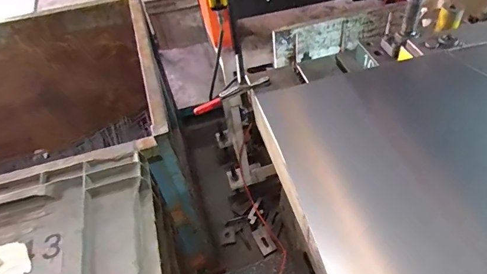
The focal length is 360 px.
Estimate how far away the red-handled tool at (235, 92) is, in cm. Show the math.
Edges: (193, 111), (269, 77)
Physical size parallel to the image plane ≈ 25.7 cm
Size in the image = √((269 − 193)² + (111 − 77)²) = 83 px
Distance = focal length × physical size ÷ size in the image = 360 × 25.7 ÷ 83 = 111.5 cm
